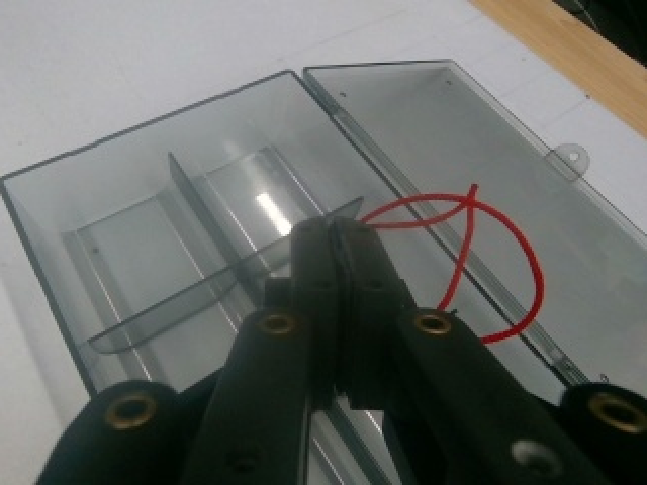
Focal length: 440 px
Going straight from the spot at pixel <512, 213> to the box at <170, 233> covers 17 cm.
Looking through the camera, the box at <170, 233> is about 19 cm away.
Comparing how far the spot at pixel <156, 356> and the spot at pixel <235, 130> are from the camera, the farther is the spot at pixel <235, 130>.
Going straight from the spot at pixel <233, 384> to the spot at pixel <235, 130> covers 16 cm.
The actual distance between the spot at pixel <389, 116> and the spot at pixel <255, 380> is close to 21 cm.
